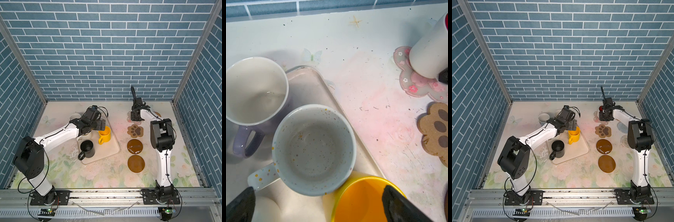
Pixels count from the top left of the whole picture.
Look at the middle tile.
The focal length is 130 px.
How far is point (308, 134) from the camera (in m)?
0.231
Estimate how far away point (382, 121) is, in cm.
25.4
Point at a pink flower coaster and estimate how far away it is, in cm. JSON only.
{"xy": [423, 87], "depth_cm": 27.9}
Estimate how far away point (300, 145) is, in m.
0.228
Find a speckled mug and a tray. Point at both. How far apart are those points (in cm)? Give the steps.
Speckled mug: at (314, 148), depth ≈ 22.7 cm
Tray: at (308, 83), depth ≈ 26.5 cm
Offset in the image plane ≈ 11.3 cm
Depth offset = 26.5 − 22.7 = 3.8 cm
Total distance = √(offset in the image plane² + depth offset²) = √(11.3² + 3.8²) = 11.9 cm
